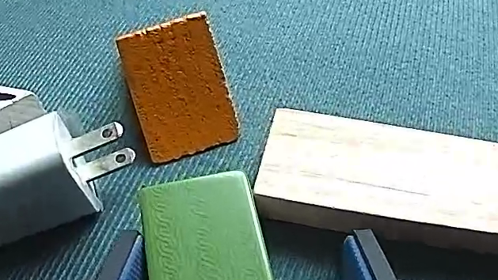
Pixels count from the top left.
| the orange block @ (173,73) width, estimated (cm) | 3.0 |
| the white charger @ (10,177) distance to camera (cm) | 11.6 |
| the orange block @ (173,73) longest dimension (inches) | 1.6 |
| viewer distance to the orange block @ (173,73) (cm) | 14.9 |
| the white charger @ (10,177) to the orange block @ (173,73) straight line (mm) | 59 |
